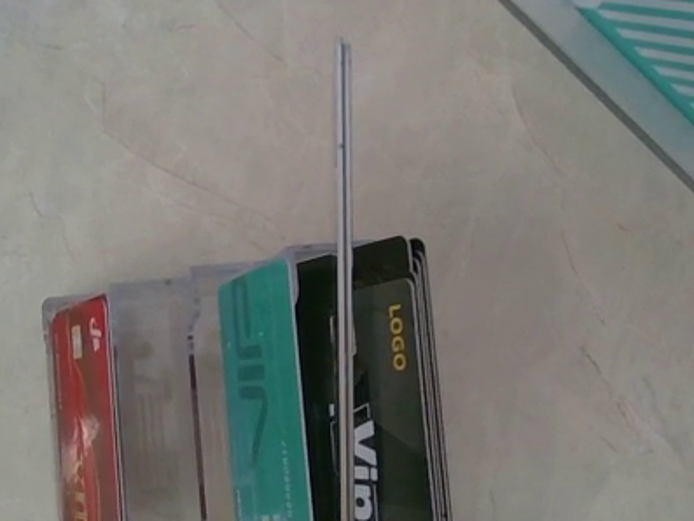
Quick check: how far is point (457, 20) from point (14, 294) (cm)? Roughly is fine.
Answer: 21
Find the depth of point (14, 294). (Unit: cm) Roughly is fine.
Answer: 25
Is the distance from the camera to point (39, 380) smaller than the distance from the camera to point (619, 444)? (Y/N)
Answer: Y.
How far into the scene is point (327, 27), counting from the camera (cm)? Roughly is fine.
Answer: 29
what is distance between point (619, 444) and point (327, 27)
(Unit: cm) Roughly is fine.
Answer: 21
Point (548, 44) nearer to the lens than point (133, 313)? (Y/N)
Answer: N.
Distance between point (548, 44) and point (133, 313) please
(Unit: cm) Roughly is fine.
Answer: 22
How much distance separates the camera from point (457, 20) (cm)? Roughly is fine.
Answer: 30
